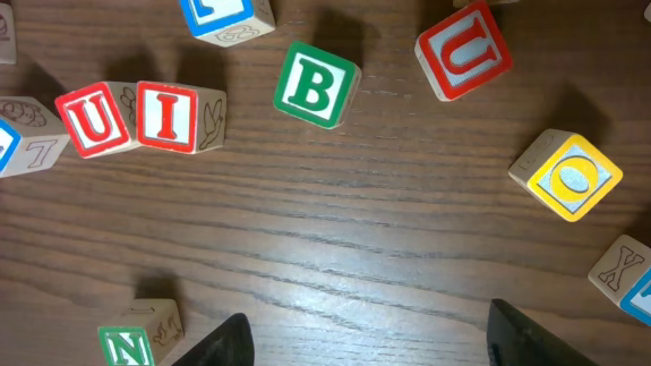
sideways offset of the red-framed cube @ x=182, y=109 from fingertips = Left 8.1 cm.
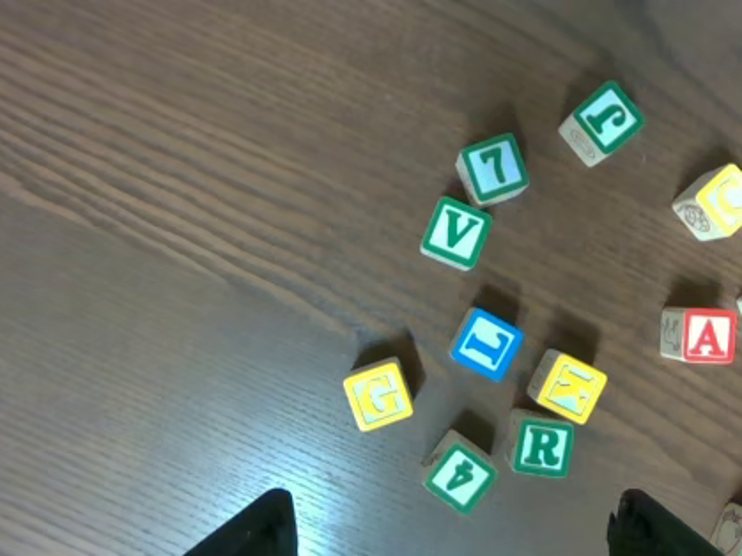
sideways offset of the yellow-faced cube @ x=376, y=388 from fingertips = Left 3.8 cm.
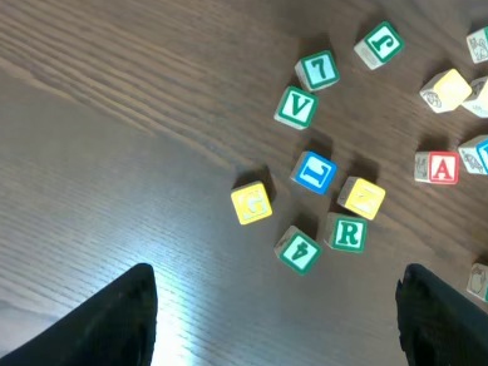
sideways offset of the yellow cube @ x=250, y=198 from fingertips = Left 2.1 cm.
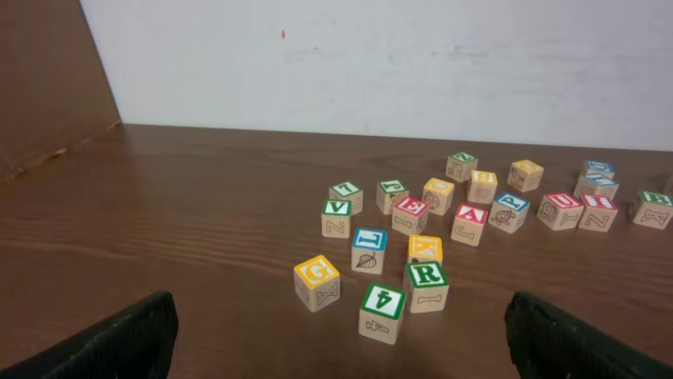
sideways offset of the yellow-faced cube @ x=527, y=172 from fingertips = Right 24.3 cm.
